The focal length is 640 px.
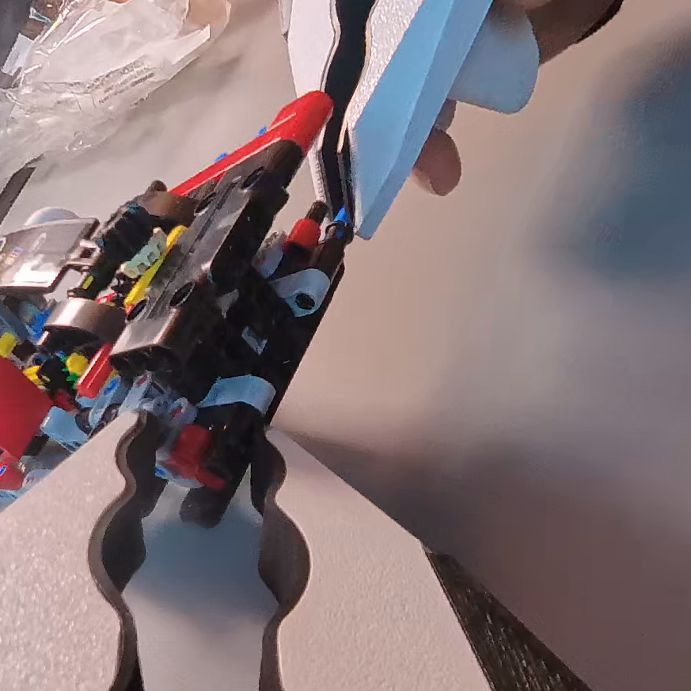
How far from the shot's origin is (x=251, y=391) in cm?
13.5

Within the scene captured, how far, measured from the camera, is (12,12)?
1.882 feet

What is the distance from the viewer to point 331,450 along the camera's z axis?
0.214 meters

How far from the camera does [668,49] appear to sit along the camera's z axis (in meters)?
0.296

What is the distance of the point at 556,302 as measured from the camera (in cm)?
22.7

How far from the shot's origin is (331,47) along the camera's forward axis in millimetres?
194
